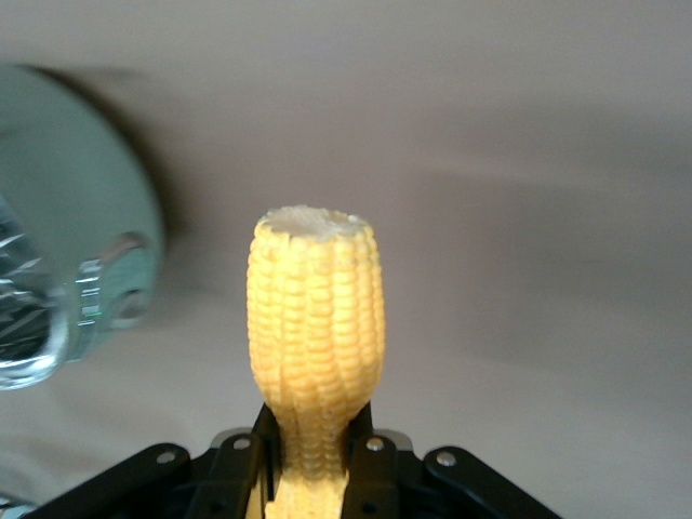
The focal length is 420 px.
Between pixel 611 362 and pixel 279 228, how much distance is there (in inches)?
14.56

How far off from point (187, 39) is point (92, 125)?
0.322 ft

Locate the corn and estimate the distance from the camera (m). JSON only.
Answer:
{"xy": [316, 325], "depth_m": 0.124}

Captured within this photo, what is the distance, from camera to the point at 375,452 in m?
0.113

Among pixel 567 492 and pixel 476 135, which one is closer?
pixel 476 135

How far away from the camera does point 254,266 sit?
0.128 metres

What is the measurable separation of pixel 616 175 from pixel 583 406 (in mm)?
231

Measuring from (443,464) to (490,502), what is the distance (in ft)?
0.051

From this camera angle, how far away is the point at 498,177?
31.3 cm

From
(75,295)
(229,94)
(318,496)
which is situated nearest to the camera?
(318,496)

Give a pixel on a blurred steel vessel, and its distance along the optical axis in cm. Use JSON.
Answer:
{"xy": [65, 281], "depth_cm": 27.5}

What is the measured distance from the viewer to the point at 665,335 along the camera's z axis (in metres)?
0.349

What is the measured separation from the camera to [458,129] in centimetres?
30.2

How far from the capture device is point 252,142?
33.8cm

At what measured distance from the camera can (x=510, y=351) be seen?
1.272 ft

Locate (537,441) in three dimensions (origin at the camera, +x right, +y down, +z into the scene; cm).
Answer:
(19.9, 19.0, 43.7)

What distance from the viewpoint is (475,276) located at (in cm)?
35.7

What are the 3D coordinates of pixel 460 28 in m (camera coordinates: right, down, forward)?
(0.073, -0.152, 0.272)

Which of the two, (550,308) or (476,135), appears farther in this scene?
(550,308)
